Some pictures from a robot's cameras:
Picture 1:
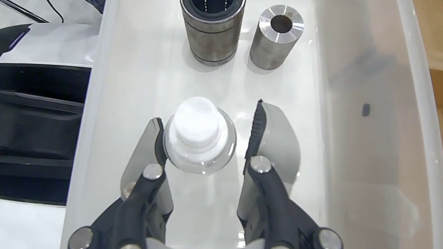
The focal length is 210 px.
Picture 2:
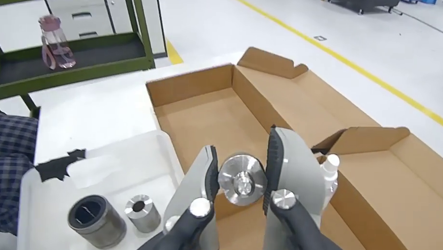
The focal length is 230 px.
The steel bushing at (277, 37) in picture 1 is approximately 1.4in in width.
